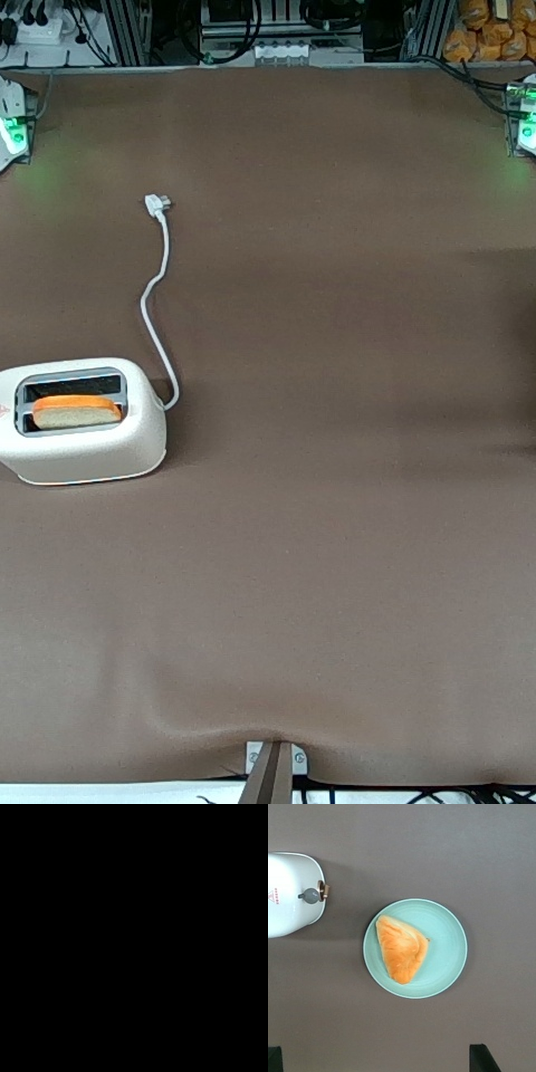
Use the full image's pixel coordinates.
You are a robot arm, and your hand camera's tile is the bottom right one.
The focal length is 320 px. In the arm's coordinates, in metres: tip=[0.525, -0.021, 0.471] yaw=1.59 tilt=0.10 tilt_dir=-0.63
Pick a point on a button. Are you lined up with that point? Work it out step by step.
Button: at (309, 895)
Spot straight below the gripper: (409, 911)
Error right in the image ≈ -0.147 m
Error up in the image ≈ 0.046 m
Image right, in the arm's axes = (cos(yaw), sin(yaw)) = (cos(1.59), sin(1.59)) = (-0.019, 1.000)
Image up, in the arm's axes = (-sin(yaw), cos(yaw)) = (-1.000, -0.019)
Move = error right × image right + error up × image up = -0.147 × (-0.019, 1.000) + 0.046 × (-1.000, -0.019) = (-0.043, -0.148) m
Goal = tip + move = (0.525, -0.021) + (-0.043, -0.148) = (0.482, -0.169) m
Distance to move = √((-0.043)² + (-0.148)²) = 0.154 m
Lined up (within 0.02 m)? 0.154 ≥ 0.02, so no
